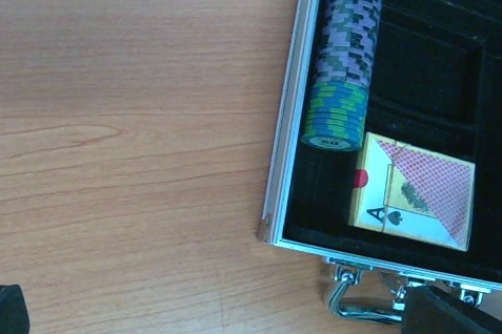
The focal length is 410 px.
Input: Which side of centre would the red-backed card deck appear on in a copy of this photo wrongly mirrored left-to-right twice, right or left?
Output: Right
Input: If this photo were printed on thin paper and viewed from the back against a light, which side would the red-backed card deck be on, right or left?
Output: Left
